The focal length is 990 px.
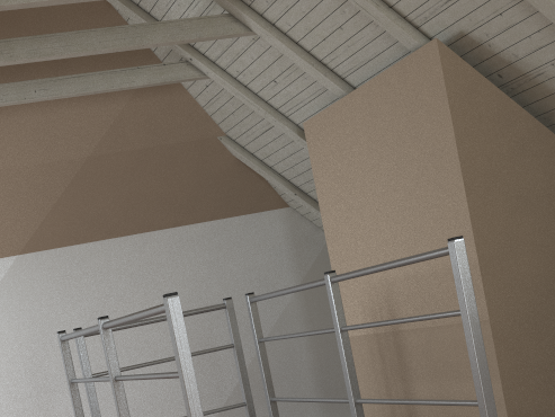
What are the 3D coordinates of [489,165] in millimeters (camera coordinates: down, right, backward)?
(-141, 741, -3669)

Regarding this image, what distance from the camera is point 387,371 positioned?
4.28m

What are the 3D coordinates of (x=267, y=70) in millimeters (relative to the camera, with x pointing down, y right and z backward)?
(-600, -52, -4606)

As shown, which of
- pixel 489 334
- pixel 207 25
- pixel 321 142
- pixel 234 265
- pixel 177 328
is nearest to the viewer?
pixel 177 328

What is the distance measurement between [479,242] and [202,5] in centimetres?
164

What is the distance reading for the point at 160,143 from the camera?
207 inches

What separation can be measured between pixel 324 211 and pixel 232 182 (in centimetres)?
105

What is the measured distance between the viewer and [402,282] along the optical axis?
4079 millimetres

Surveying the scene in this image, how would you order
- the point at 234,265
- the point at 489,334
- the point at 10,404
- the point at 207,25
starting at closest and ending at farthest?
the point at 489,334 → the point at 207,25 → the point at 10,404 → the point at 234,265

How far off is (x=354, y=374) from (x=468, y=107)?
1.03 metres

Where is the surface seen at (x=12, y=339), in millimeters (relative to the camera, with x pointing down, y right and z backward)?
(673, -1387, -5080)

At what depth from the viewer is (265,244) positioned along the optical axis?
5.71 meters

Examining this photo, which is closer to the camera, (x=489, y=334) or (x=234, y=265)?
(x=489, y=334)

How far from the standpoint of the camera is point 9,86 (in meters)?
4.48

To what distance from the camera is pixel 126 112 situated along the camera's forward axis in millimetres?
5097

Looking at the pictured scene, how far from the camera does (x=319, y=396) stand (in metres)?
5.68

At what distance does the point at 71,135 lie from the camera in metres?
5.02

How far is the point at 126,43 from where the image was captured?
4.09 meters

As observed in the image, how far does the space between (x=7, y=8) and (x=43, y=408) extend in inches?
96.2

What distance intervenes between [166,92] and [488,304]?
7.35ft

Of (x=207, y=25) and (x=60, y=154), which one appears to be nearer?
(x=207, y=25)

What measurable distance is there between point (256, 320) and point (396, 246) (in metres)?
0.64

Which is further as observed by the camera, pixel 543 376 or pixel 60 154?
pixel 60 154
